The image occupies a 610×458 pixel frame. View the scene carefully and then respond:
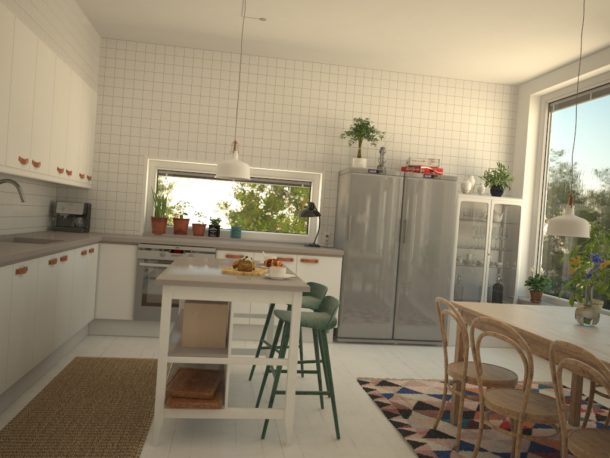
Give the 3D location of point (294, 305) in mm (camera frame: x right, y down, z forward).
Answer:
(-55, 425, 2812)

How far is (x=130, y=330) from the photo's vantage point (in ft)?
16.3

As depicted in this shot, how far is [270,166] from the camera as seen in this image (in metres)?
5.63

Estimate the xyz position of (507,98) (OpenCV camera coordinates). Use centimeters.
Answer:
(231, -145, 602)

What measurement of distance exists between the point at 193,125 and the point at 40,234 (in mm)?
1856

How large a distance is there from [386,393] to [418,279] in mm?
1798

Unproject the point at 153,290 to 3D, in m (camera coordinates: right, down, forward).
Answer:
(-1.40, 0.60, 4.91)

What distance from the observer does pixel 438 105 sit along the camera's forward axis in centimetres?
590

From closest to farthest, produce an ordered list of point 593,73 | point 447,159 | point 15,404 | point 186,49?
point 15,404, point 593,73, point 186,49, point 447,159

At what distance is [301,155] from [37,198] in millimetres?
2590

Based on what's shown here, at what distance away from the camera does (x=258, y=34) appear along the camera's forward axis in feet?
16.2

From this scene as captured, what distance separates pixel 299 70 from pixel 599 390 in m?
4.10

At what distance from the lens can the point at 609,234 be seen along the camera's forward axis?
14.8 ft

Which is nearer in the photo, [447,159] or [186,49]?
[186,49]

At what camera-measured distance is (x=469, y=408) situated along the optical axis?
11.8 feet

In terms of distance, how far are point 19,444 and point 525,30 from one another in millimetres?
4556

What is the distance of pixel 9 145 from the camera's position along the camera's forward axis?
3.26m

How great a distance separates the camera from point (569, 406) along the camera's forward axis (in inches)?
135

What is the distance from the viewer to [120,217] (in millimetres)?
5407

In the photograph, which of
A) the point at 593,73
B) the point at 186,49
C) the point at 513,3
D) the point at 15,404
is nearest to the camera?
the point at 15,404

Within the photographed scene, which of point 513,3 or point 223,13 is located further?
point 223,13

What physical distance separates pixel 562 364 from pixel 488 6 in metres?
2.90

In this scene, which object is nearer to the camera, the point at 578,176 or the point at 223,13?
the point at 223,13
